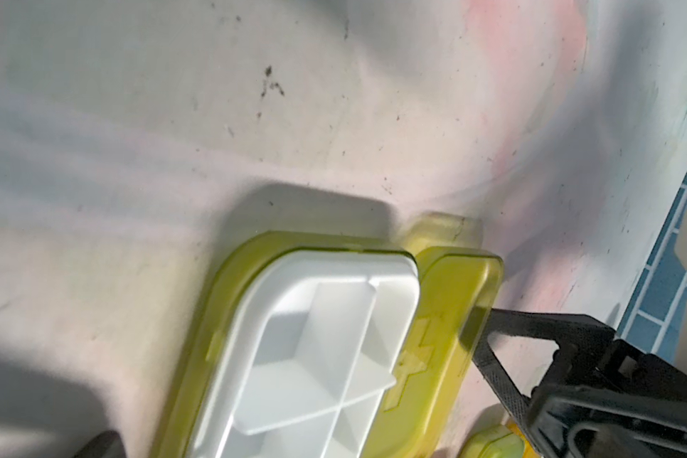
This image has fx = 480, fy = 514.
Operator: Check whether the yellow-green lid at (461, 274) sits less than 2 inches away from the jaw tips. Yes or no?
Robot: no
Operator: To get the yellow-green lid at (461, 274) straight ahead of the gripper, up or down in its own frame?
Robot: down
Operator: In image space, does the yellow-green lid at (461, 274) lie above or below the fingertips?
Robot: above
